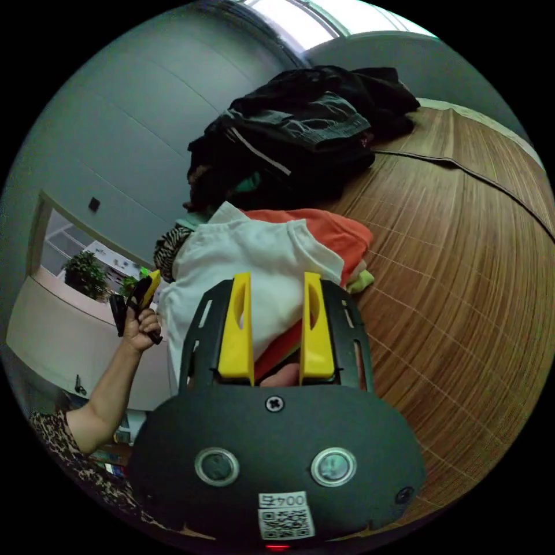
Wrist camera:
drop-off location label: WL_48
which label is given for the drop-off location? it's WL_48
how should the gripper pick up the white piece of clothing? pinch a fold of the fabric gently between the jaws and lift it slowly so it doesn't drag the other clothes along.
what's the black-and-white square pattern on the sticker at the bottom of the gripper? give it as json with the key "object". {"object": "qr code"}
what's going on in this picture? a gripper with yellow jaws is held in front of a pile of clothes on a striped wood-look surface, with someone's arm holding up another yellow-tipped gripper on the left.
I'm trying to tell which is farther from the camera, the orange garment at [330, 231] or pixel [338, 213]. pixel [338, 213]
